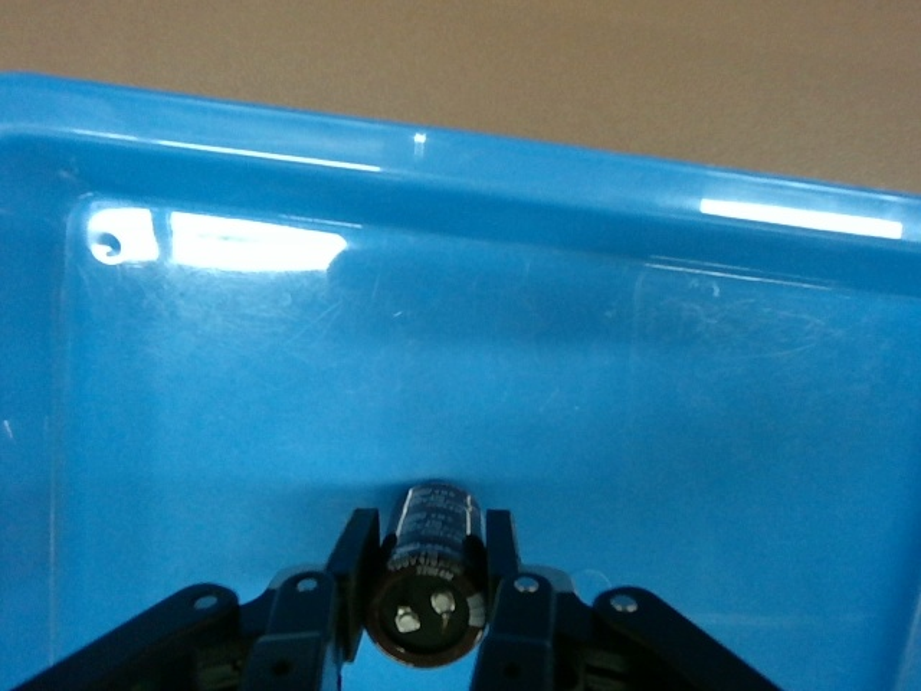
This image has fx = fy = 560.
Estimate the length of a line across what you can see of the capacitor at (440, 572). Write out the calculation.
Real size ≈ 5.1 cm
Edge pixels: (407, 663), (470, 494)
Size in pixels = √((470 - 407)² + (663 - 494)²) = 180 px
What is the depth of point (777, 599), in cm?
18.9
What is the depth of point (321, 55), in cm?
15.7
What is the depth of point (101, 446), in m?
0.170
